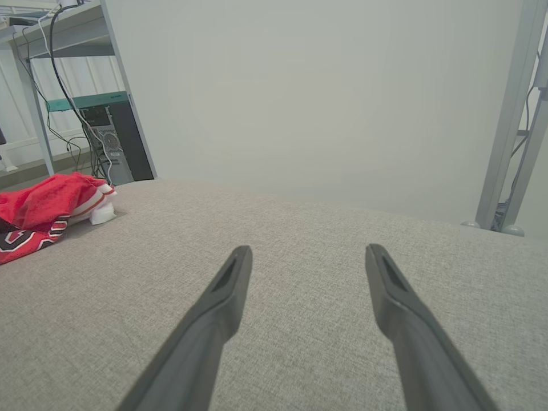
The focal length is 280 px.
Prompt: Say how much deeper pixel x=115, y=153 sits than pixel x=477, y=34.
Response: Approximately 43.9 inches

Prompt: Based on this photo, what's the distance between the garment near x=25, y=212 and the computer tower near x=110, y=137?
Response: Approximately 53.1 inches

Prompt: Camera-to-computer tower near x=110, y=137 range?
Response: Approximately 59.5 inches

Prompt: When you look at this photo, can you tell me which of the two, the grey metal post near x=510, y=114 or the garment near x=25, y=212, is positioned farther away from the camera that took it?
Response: The grey metal post

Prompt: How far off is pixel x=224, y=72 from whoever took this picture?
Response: Approximately 28.1 inches

